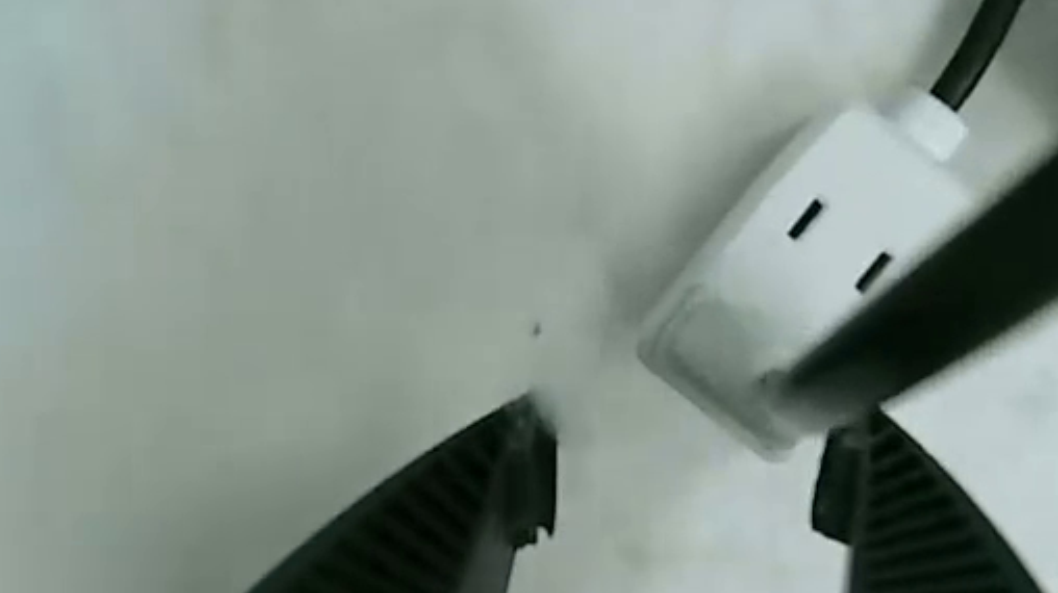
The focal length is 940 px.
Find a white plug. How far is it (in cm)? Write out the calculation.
Position in the image: (857, 196)
Edge pixels: (701, 407), (932, 99)
Apparent span = sqrt((932 - 701)^2 + (407 - 99)^2) = 385 px
Real span ≈ 5.9 cm
Distance from the camera = focal length * real span / apparent span = 940 * 5.9 / 385 = 14.4 cm
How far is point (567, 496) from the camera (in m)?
0.167
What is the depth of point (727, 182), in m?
0.159
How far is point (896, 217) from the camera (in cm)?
13.7
